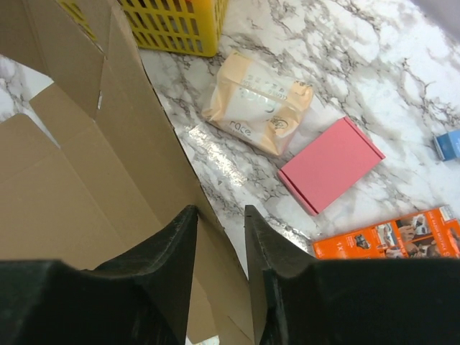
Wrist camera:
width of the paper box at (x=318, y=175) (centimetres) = 8.0
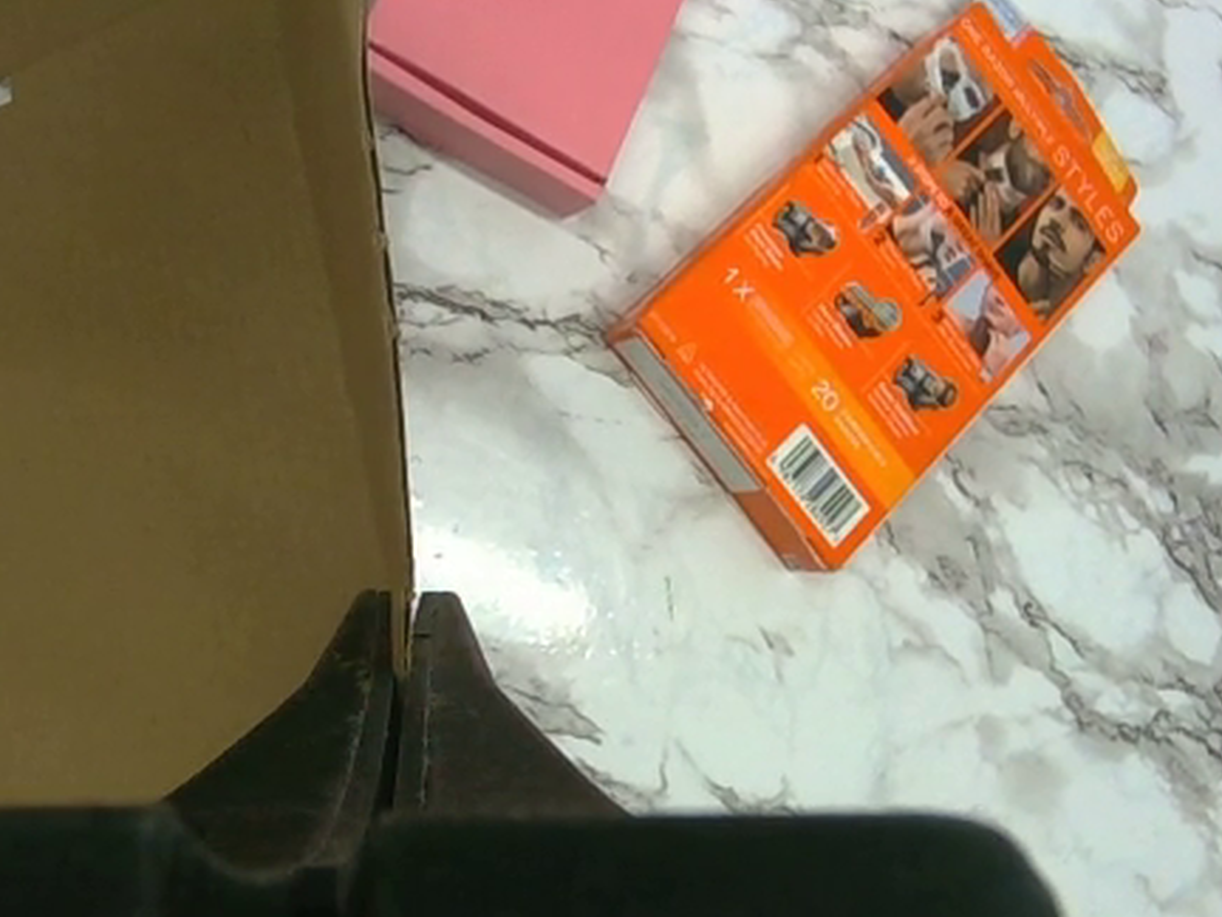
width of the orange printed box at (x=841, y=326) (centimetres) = 9.8
